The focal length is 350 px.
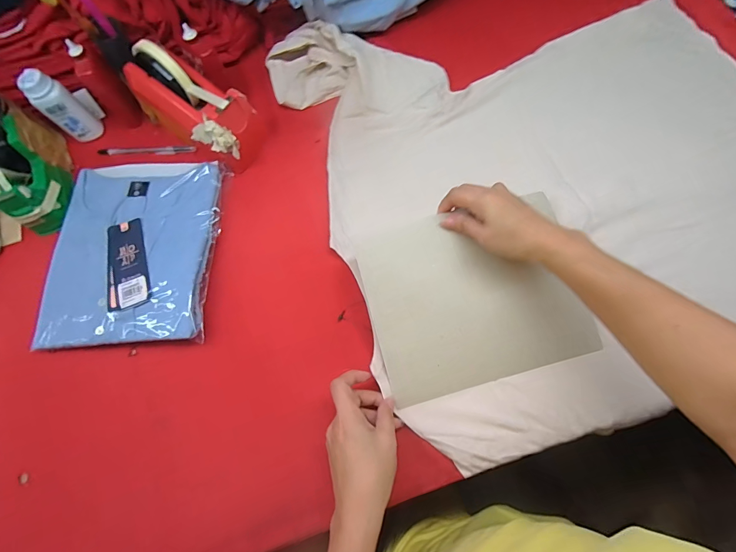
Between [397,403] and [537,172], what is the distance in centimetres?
36.6

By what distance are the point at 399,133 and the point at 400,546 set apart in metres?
0.566

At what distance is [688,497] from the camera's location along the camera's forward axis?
1.268 feet

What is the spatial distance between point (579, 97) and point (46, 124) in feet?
2.576

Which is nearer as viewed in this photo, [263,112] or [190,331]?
[190,331]

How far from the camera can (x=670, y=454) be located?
15.89 inches

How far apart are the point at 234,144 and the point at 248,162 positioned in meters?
0.051

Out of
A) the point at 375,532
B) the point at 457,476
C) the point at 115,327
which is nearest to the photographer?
the point at 375,532

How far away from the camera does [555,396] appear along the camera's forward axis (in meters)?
0.397

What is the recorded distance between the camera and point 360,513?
0.982 ft

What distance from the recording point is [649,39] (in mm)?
544

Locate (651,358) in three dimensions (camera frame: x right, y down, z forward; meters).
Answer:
(0.248, 0.072, 0.310)

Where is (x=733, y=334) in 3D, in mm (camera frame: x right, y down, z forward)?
(281, 45, 272)

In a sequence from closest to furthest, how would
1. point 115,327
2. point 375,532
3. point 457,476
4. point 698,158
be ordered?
point 375,532, point 457,476, point 115,327, point 698,158

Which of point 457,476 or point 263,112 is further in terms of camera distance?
point 263,112

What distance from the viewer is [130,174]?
1.641ft

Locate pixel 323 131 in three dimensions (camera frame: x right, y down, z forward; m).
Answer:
(-0.067, -0.216, 0.528)

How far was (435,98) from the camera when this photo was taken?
1.719 ft

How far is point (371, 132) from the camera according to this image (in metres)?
0.519

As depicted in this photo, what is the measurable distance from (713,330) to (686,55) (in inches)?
19.76

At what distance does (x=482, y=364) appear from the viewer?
407mm

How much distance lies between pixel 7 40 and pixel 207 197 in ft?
1.079
